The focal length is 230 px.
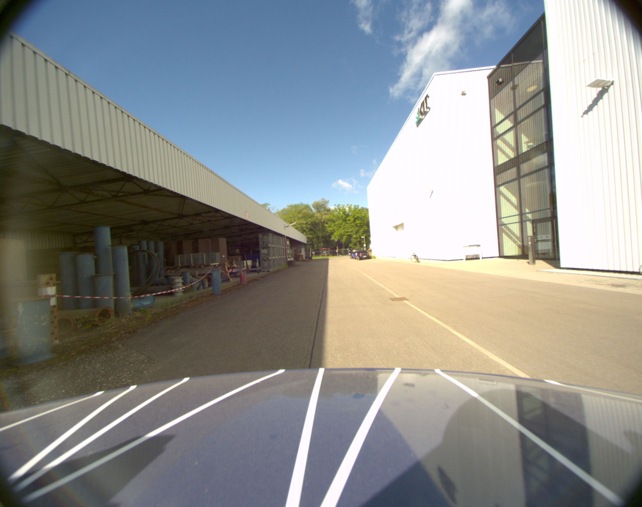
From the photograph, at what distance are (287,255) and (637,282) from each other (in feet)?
83.8

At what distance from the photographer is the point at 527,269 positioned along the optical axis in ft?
36.8

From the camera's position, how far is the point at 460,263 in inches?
655

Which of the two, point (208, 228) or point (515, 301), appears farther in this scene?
point (208, 228)

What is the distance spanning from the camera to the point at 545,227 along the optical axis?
667 inches

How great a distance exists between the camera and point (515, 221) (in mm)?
16994

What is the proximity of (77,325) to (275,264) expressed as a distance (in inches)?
706

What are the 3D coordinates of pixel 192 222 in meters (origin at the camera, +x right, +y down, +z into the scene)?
(-11.46, -2.99, 19.87)

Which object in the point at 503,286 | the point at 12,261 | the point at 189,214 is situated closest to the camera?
the point at 503,286

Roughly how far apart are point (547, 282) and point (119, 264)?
1329cm

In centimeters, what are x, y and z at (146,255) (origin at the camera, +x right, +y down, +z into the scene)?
(-780, -3, 999)

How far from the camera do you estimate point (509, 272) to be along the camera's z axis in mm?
10654

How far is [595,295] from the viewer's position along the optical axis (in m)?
5.89

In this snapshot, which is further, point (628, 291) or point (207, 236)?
point (207, 236)

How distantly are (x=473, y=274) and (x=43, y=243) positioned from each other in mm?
27100

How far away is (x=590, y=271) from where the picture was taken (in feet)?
25.7

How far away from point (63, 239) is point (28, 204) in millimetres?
8354

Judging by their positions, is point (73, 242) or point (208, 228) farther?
point (208, 228)

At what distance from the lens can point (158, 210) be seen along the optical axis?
49.0 feet

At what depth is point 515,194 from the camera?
1699cm

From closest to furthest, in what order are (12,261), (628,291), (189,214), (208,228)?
(628,291)
(12,261)
(189,214)
(208,228)

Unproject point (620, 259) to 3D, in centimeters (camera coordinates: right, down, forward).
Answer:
(923, 9, 698)

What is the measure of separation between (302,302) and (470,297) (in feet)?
17.4
